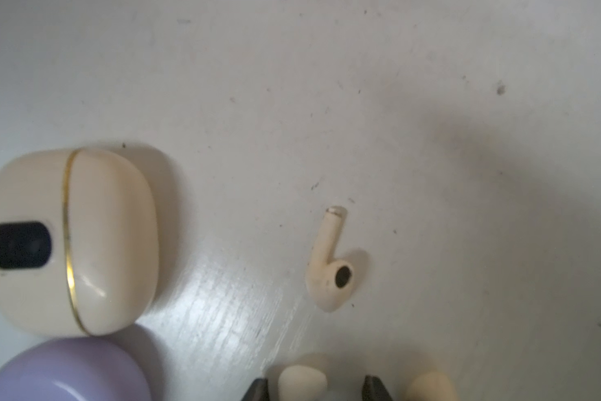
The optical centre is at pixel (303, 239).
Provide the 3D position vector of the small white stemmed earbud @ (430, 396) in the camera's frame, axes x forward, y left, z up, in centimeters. (9.2, -3.8, -5.0)
